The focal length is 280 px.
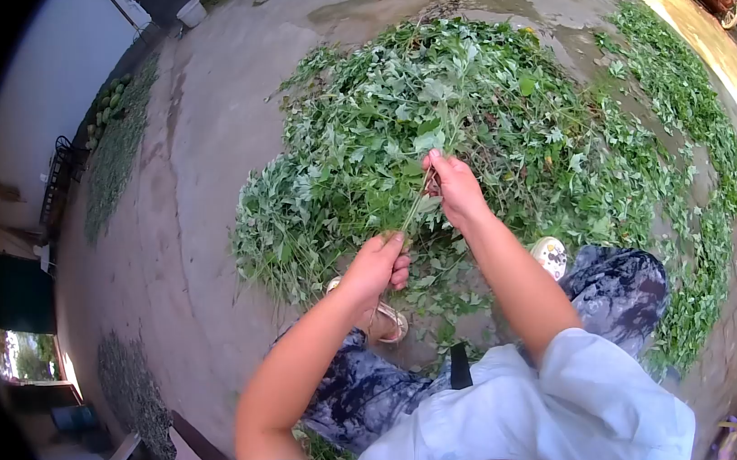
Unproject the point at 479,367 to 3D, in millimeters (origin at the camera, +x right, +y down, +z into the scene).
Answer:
(169, 217, 371)

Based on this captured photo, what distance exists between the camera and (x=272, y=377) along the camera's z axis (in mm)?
249

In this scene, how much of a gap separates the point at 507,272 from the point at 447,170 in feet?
0.505

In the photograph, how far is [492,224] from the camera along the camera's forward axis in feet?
1.077

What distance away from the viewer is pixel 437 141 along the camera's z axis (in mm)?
373

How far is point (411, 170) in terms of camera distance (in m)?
0.375

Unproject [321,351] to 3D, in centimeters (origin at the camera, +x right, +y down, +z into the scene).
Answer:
(-5.5, 13.5, 28.9)

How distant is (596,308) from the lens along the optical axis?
0.285 meters

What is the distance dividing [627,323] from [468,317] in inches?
19.86

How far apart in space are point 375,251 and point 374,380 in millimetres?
223

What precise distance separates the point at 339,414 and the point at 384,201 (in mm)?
446

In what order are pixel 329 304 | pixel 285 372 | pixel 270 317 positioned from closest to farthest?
pixel 285 372 < pixel 329 304 < pixel 270 317

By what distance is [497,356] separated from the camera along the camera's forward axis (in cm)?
38.6

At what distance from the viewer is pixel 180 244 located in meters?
1.091

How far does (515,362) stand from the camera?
346mm

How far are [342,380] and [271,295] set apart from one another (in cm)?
59.5

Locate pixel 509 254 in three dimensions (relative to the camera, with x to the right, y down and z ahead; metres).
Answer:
(0.173, 0.029, 0.312)

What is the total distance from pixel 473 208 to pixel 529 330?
0.175 meters

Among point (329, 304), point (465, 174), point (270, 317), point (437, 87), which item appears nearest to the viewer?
point (329, 304)

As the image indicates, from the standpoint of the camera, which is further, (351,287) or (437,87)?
(437,87)

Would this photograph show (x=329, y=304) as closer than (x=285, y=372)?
No

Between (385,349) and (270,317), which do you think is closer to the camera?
(385,349)

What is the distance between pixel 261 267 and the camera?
82.5 cm
